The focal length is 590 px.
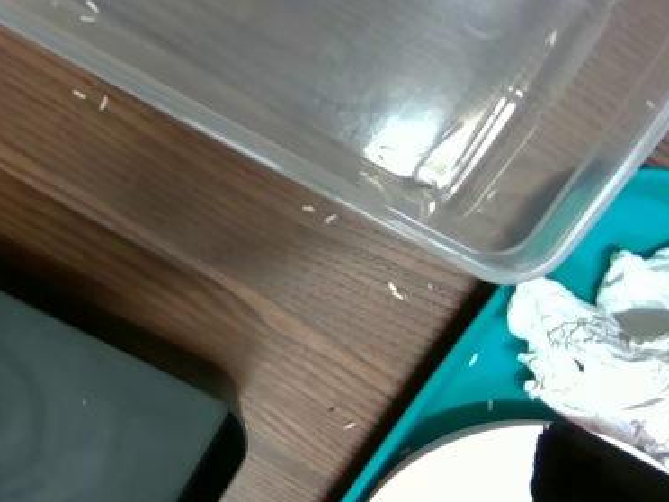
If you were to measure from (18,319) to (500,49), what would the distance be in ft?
0.87

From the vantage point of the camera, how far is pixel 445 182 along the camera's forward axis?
0.923 feet

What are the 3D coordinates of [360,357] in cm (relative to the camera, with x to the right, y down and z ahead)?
(1.2, 5.3, 30.2)

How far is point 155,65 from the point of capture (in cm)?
25.7

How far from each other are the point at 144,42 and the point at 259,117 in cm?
6.2

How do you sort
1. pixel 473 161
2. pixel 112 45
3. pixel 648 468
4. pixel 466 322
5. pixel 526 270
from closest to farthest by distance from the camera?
pixel 648 468, pixel 526 270, pixel 112 45, pixel 473 161, pixel 466 322

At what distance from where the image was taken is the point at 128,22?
251 mm

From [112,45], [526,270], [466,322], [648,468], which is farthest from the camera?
[466,322]

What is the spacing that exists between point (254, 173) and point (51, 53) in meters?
0.11

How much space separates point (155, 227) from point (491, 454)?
0.20m

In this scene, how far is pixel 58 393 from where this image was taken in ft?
0.95

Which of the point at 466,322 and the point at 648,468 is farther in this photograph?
the point at 466,322

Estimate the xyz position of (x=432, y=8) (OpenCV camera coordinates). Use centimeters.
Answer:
(4.2, -10.7, 26.1)

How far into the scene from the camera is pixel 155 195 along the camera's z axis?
0.895 feet

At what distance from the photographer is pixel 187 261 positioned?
0.28 meters

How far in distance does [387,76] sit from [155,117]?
0.11 meters

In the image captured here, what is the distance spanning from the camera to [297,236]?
0.930ft

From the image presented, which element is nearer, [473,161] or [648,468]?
[648,468]

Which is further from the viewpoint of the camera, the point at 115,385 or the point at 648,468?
the point at 115,385

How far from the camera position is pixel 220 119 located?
265 millimetres

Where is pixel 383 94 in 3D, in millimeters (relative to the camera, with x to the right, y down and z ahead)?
(22, -71, 269)

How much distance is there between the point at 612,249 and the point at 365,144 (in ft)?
0.41

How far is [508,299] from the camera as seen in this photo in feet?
0.95
